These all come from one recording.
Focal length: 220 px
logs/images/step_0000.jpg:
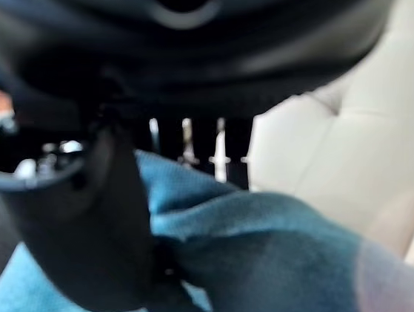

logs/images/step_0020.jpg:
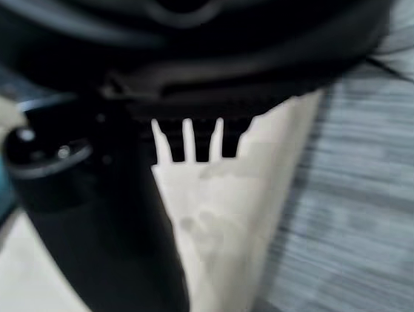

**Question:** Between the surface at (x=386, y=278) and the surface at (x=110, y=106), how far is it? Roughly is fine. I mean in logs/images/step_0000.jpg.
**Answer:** Around 5 inches.

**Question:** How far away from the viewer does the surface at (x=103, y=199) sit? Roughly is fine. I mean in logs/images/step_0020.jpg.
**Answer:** Around 3 inches.

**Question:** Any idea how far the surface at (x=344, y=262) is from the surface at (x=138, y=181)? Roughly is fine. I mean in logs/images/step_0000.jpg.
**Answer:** Around 4 inches.

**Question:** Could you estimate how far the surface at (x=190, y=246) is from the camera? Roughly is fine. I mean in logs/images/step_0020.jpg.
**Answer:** Around 10 inches.

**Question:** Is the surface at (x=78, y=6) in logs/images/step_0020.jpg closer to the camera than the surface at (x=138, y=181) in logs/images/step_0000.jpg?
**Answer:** Yes.

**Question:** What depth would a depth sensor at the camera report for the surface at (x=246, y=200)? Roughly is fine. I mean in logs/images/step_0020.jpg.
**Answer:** Around 12 inches.

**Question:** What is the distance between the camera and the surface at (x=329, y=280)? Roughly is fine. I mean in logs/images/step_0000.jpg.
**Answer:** Around 4 inches.

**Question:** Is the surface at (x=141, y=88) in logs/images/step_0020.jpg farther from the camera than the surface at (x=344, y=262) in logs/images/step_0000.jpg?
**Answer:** No.

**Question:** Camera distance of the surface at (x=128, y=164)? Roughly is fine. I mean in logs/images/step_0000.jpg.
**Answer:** Around 3 inches.

